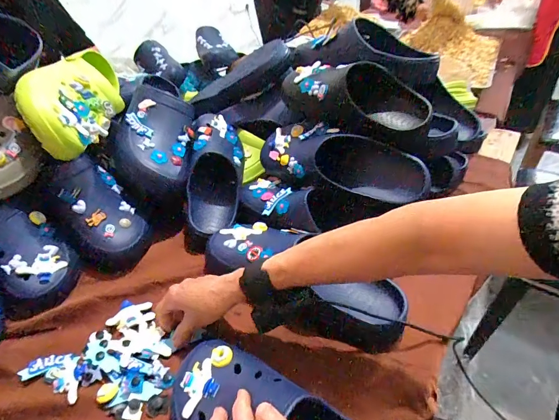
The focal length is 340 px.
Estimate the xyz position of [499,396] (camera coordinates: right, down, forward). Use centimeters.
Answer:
(62.3, 52.8, 95.7)

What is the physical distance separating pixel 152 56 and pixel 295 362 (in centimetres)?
94.4

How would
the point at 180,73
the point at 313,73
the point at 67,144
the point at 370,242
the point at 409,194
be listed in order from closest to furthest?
the point at 370,242 → the point at 67,144 → the point at 409,194 → the point at 313,73 → the point at 180,73

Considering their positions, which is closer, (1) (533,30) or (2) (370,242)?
(2) (370,242)

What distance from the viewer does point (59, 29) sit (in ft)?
3.48

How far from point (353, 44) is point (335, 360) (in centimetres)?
55.3

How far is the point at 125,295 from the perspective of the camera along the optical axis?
0.51 m

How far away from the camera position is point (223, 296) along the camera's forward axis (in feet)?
1.26

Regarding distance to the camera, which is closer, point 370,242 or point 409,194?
point 370,242

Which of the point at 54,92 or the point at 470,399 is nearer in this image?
the point at 54,92

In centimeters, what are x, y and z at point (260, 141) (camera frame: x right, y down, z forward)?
(-4.1, -14.6, 72.0)

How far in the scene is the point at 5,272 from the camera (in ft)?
1.52

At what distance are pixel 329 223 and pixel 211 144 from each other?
0.25 meters

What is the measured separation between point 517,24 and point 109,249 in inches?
95.32

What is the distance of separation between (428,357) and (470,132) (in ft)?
1.40

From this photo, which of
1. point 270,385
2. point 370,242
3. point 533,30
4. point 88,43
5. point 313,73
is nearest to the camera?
point 370,242

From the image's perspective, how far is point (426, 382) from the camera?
16.15 inches

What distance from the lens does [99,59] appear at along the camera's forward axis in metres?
0.63

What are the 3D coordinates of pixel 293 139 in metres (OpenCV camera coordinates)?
(0.026, -0.128, 0.614)

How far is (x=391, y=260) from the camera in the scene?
0.32 m

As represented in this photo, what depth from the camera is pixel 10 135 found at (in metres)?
0.48

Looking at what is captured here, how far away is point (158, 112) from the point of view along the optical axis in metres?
0.60

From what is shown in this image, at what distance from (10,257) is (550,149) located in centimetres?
161.9
